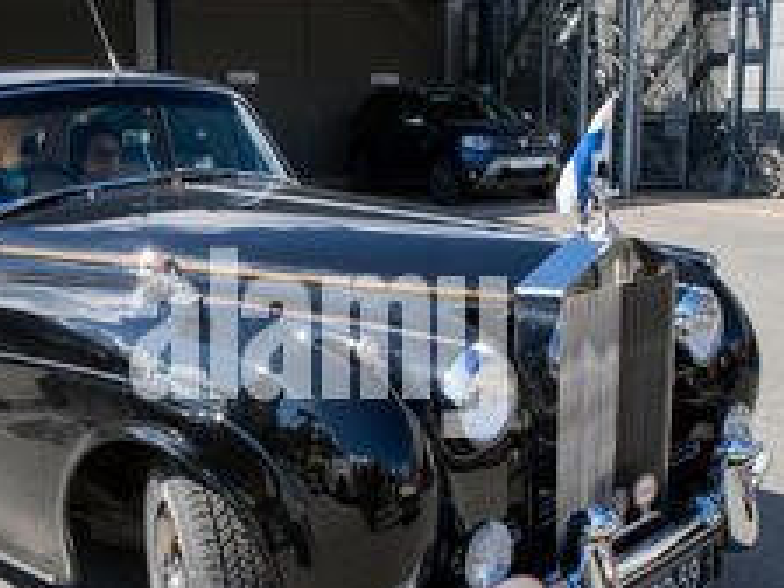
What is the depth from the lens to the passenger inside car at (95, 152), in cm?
399.4
